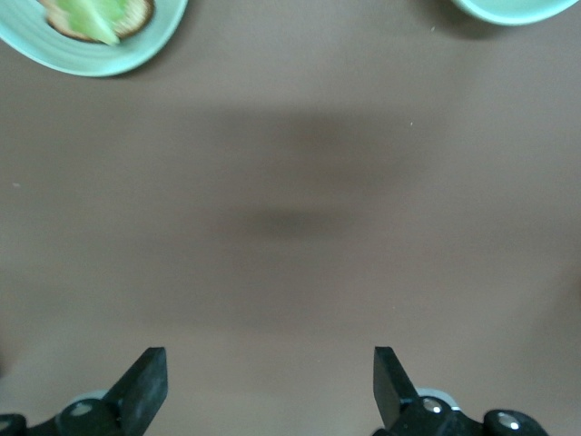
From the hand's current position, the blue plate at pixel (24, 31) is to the left.
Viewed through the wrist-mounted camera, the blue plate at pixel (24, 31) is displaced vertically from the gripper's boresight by 22 centimetres up.
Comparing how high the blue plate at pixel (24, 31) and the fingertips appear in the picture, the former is higher.
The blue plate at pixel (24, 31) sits 31 centimetres from the camera.
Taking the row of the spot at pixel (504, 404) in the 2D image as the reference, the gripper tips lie above it.
